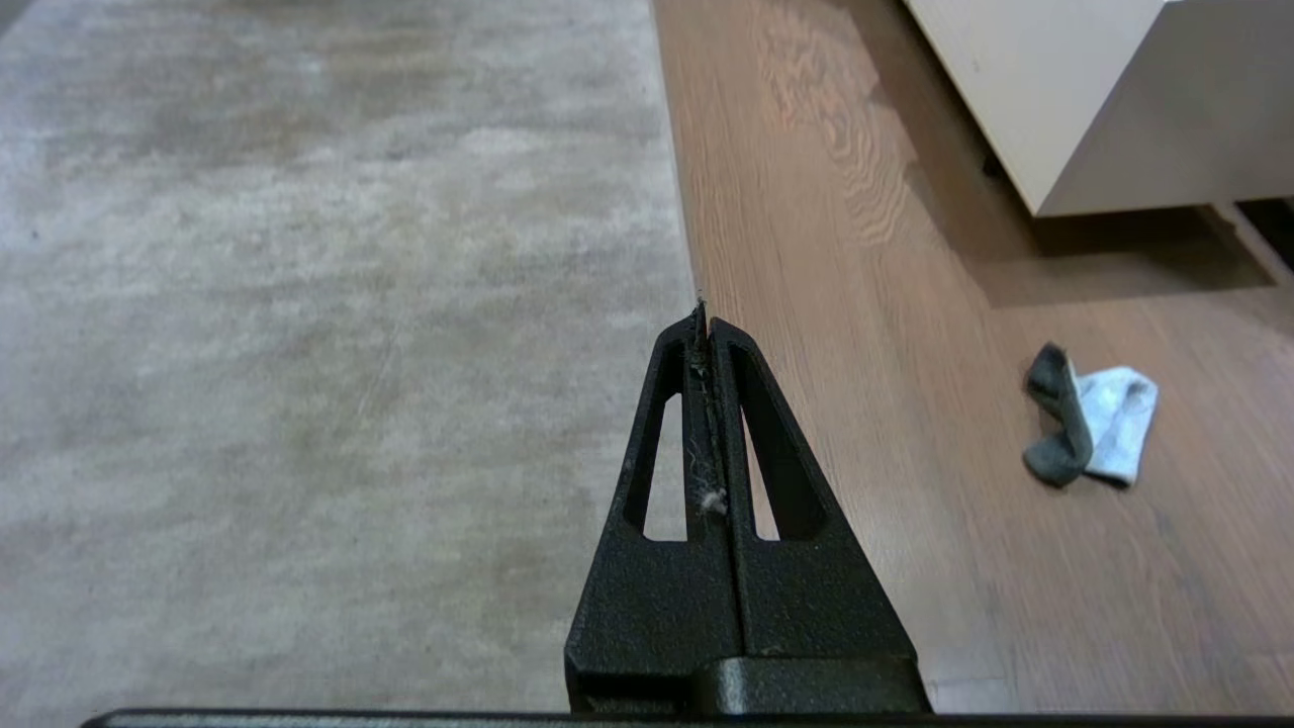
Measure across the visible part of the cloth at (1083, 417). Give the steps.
Real size ≈ 14.4 cm
Edge pixels: (1066, 485), (1096, 372)
Size in the image = √((1096 - 1066)² + (485 - 372)²) = 117 px
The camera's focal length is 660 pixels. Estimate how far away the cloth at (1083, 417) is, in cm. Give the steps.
Depth = focal length × real size / size in the image = 660 × 14.4 / 117 = 81.2 cm
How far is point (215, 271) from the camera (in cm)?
101.2
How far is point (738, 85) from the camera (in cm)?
125.6
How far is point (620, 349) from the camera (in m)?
0.91
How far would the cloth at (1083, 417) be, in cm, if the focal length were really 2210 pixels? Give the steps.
Depth = focal length × real size / size in the image = 2210 × 14.4 / 117 = 272.0 cm
